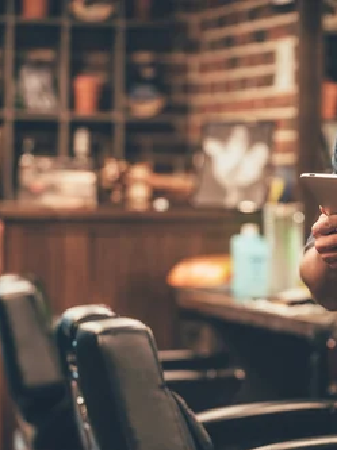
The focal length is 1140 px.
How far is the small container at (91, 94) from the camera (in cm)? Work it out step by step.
Edges: (88, 73), (88, 115)
Physical size ≈ 22.4 cm
Size in the image = 115 − 73 = 42 px
Distance from the camera = focal length × physical size ÷ size in the image = 1140 × 22.4 ÷ 42 = 608.0 cm
